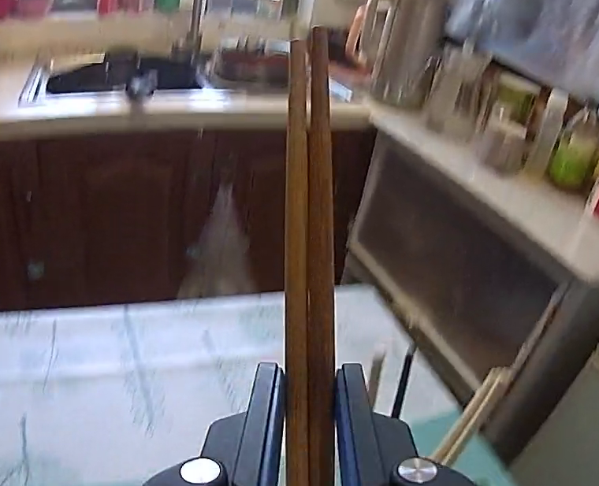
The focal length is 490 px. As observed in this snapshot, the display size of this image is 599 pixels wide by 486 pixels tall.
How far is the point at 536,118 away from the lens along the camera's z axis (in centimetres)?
95.1

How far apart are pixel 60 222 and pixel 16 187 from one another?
12.4 centimetres

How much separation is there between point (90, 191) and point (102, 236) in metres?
0.110

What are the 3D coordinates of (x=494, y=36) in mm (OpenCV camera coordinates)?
(495, -530, 1086)

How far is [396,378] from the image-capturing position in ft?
1.808

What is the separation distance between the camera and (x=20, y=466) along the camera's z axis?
36.1 centimetres

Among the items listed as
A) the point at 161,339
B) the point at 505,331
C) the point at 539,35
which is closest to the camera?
the point at 161,339

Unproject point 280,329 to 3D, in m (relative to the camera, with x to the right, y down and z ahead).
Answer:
(-0.023, 0.107, 0.591)

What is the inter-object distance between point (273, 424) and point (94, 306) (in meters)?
1.070

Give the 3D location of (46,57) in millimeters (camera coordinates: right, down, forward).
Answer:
(-702, -513, 1136)

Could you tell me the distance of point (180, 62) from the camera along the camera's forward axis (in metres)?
1.169

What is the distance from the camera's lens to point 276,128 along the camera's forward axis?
101.2cm

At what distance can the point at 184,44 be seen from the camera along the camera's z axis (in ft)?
4.003

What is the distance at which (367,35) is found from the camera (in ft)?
3.637

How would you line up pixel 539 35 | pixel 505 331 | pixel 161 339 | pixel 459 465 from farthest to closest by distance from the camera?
pixel 539 35 → pixel 505 331 → pixel 161 339 → pixel 459 465

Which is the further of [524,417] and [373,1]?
[373,1]

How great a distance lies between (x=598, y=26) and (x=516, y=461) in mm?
919

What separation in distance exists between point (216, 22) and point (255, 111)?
555 millimetres

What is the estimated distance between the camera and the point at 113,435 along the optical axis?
0.420 m

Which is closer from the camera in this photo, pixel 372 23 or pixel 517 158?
pixel 517 158

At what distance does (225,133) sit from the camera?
97.3cm

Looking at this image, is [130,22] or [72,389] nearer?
[72,389]

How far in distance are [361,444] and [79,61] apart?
4.312 ft
